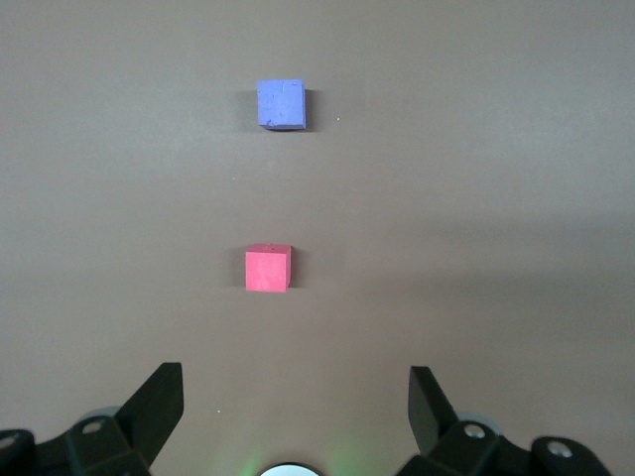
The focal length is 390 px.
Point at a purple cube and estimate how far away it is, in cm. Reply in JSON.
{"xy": [282, 103], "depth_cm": 51.8}
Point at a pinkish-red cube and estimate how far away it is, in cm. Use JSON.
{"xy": [267, 270], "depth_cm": 56.0}
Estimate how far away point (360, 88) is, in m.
0.565
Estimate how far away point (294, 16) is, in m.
0.549
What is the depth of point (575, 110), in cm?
56.1
